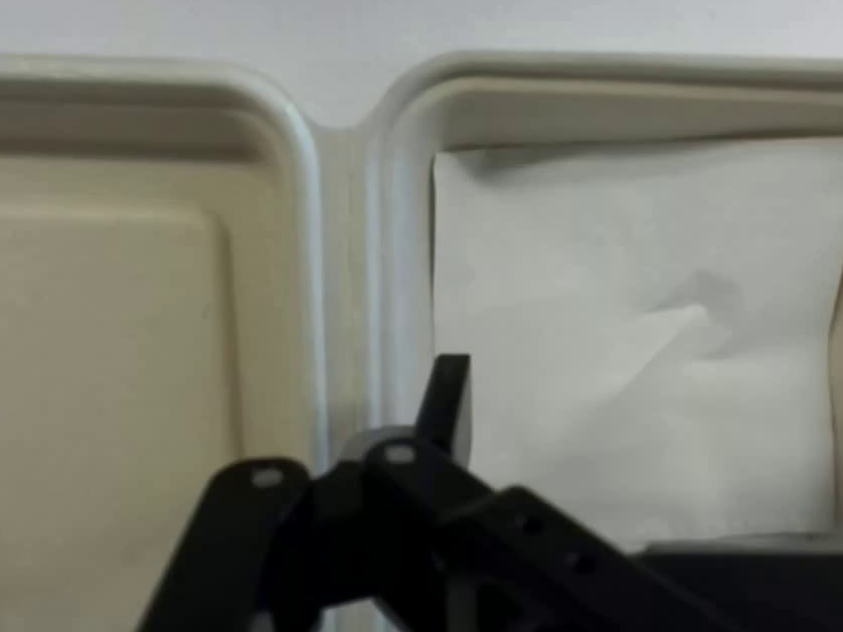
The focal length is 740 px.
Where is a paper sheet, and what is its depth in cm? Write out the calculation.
Location: (641, 259)
Opposite edges: (439, 350), (827, 339)
Span in pixels = √((827 − 439)² + (350 − 339)²) = 388 px
Actual span ≈ 11.3 cm
Depth = focal length × actual span ÷ span in pixels = 740 × 11.3 ÷ 388 = 21.6 cm
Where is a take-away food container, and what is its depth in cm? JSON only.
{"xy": [158, 316], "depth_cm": 20.8}
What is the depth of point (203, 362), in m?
0.212
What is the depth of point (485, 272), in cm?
20.2
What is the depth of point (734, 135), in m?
0.191
